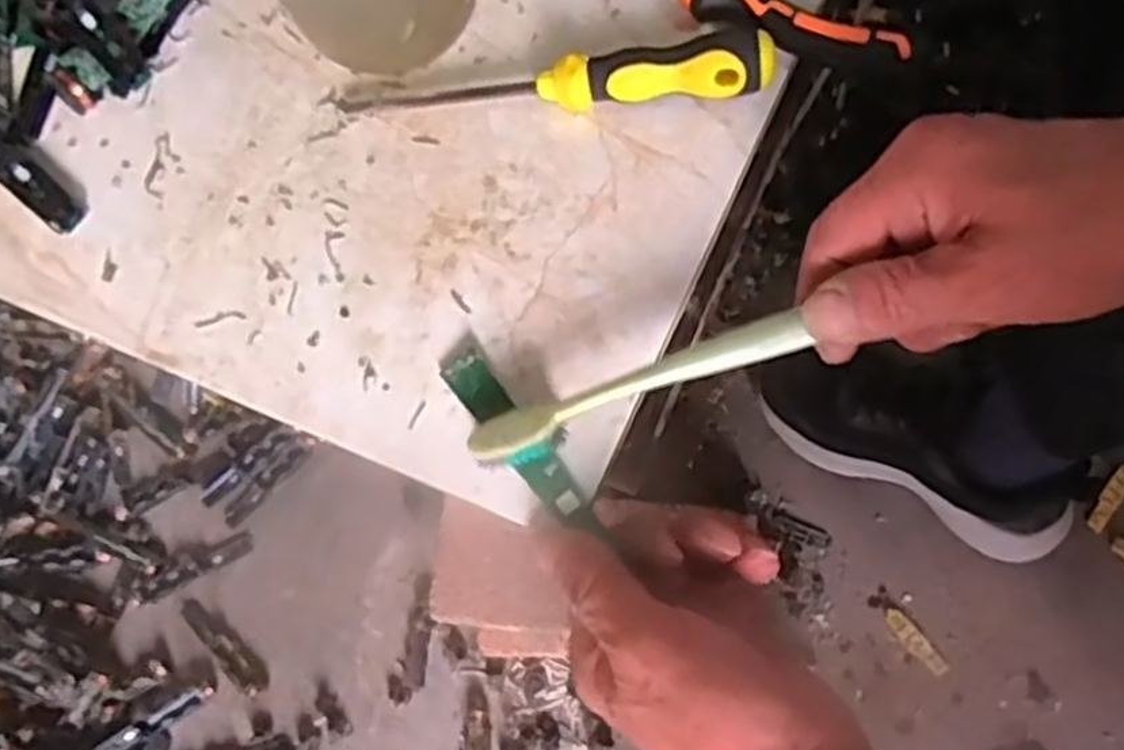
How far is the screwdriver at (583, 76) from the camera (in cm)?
34.0
